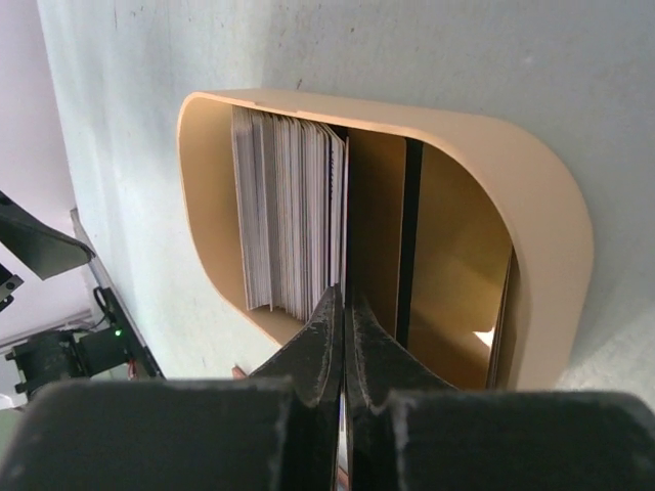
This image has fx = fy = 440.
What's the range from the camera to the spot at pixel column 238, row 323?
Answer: 34.1cm.
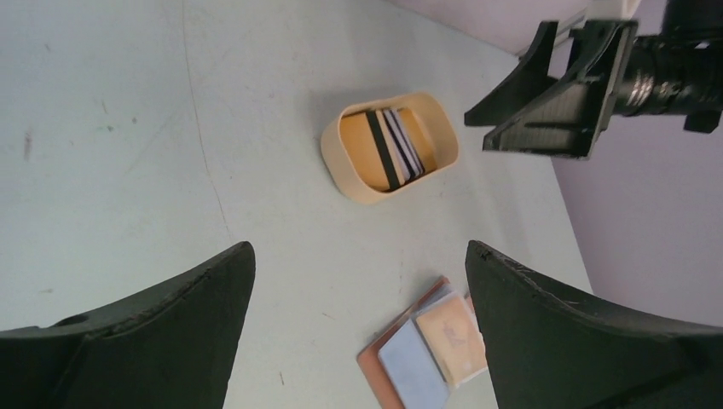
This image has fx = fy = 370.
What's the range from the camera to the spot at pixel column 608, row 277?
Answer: 72.0cm.
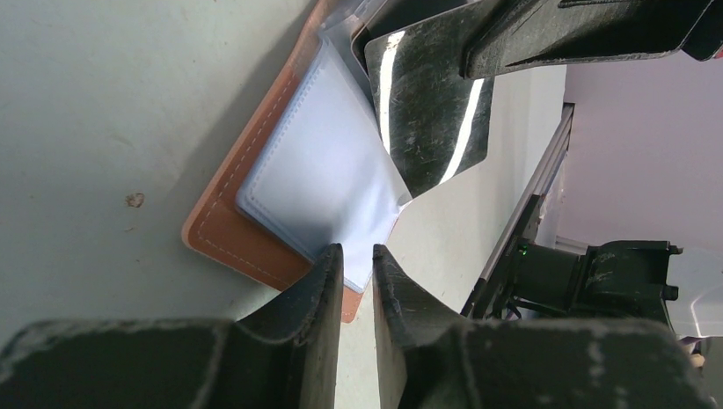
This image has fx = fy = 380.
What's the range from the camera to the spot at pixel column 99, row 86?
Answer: 8.0cm.
